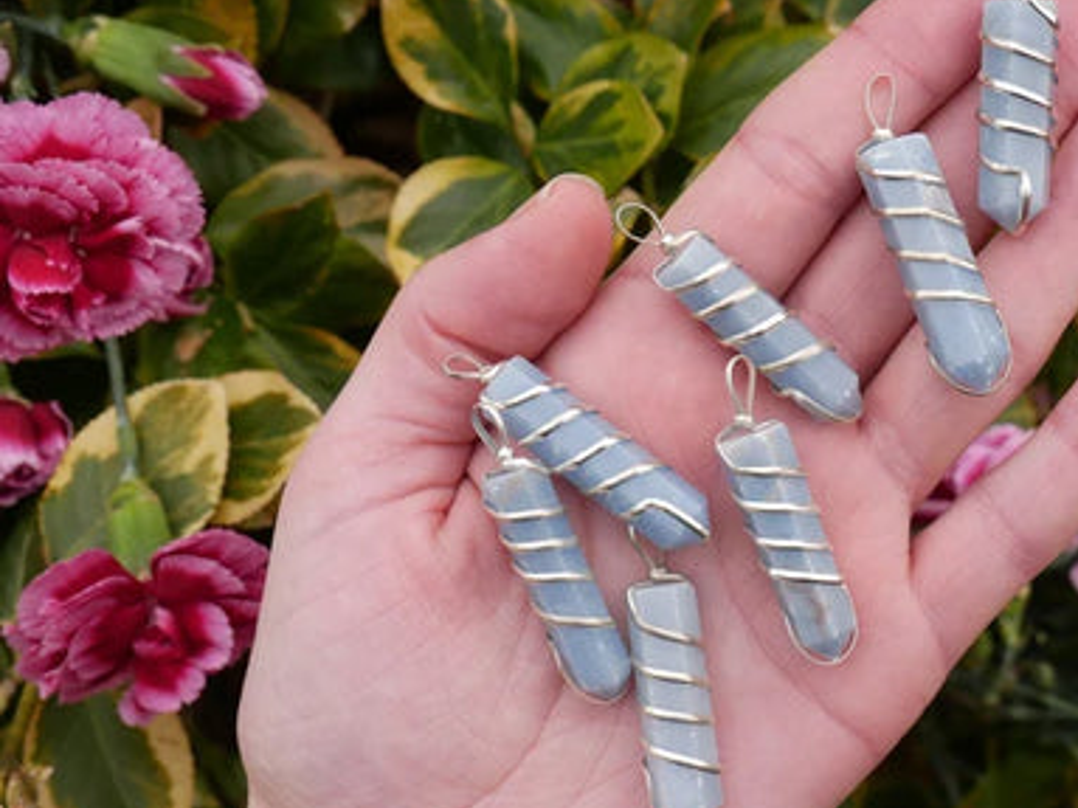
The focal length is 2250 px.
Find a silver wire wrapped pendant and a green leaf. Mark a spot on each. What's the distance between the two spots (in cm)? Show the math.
Silver wire wrapped pendant: pixel (933, 257), depth ~ 36.6 cm
Green leaf: pixel (164, 465), depth ~ 36.4 cm
Offset across the image ~ 12.9 cm
Depth offset = 36.6 - 36.4 = 0.2 cm
Distance = sqrt(offset across the image**2 + depth offset**2) = sqrt(12.9**2 + 0.2**2) = 12.9 cm
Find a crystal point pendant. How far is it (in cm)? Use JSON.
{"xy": [1017, 97], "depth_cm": 36.4}
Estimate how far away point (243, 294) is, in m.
0.39
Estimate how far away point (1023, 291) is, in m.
0.37
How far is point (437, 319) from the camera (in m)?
0.34
